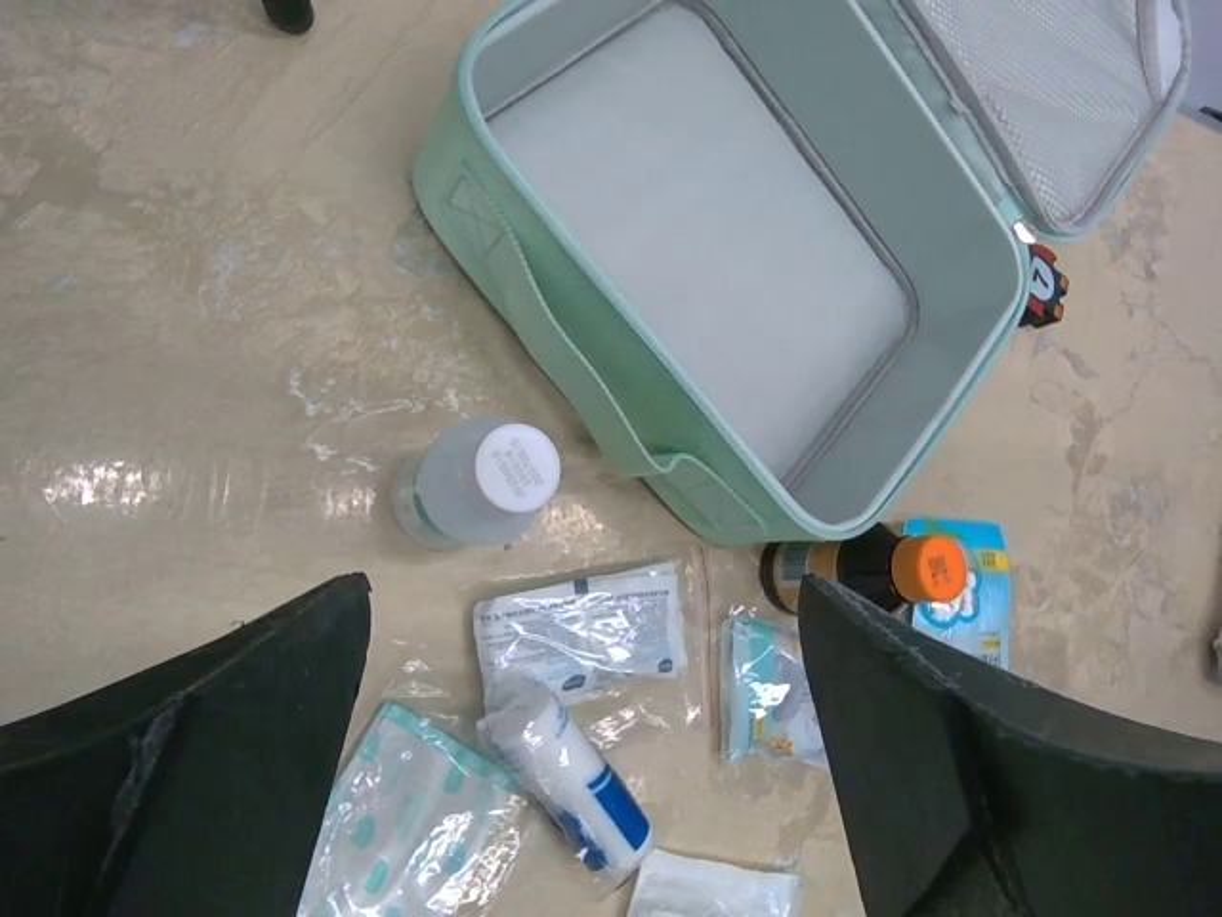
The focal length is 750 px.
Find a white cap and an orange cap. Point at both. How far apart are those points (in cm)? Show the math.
White cap: at (516, 457), depth ~ 23.5 cm
Orange cap: at (927, 562), depth ~ 30.8 cm
Offset in the image plane ~ 16.5 cm
Depth offset = 30.8 - 23.5 = 7.3 cm
Total distance = sqrt(offset in the image plane**2 + depth offset**2) = sqrt(16.5**2 + 7.3**2) = 18.0 cm
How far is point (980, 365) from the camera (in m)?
0.37
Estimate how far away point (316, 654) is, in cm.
11.9
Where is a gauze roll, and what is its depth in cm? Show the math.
Position in the image: (527, 730)
Edge pixels: (497, 692), (639, 862)
Apparent size = sqrt((639 - 497)**2 + (862 - 692)**2) = 222 px
True size ~ 9.2 cm
Depth = focal length * true size / apparent size = 750 * 9.2 / 222 = 31.1 cm
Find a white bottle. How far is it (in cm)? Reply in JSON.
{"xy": [485, 478], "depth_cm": 22.9}
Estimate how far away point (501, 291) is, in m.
0.32
